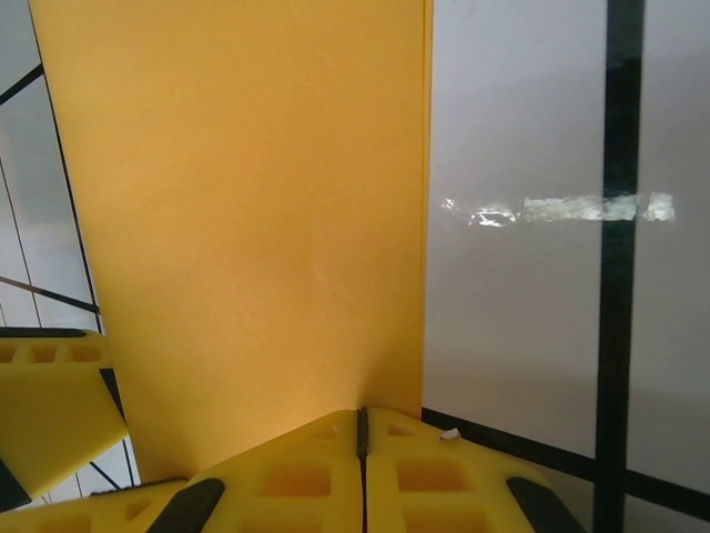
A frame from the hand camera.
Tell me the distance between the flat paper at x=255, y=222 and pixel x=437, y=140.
~5.1 cm
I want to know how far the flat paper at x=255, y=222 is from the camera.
~10.5 cm
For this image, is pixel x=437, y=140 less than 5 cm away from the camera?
No
